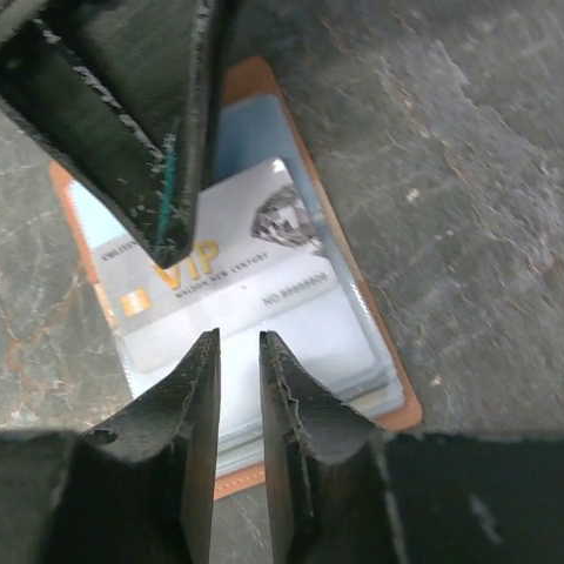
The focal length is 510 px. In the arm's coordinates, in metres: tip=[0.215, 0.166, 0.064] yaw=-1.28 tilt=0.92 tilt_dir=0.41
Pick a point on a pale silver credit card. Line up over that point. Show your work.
Pale silver credit card: at (255, 270)
Spot straight below the gripper: (255, 331)
Offset right in the picture ≈ -0.001 m
Offset up in the picture ≈ 0.022 m
Picture right, in the arm's axes = (cos(yaw), sin(yaw)) = (cos(-1.28), sin(-1.28)) = (0.287, -0.958)
Picture up, in the arm's axes = (-sin(yaw), cos(yaw)) = (0.958, 0.287)
Move = offset right * picture right + offset up * picture up = -0.001 * (0.287, -0.958) + 0.022 * (0.958, 0.287) = (0.021, 0.007) m
Target = tip + move = (0.215, 0.166) + (0.021, 0.007) = (0.236, 0.173) m
Length of the move = sqrt(0.021^2 + 0.007^2) = 0.022 m
Lined up before moving (within 0.02 m)? 0.022 >= 0.02, so no
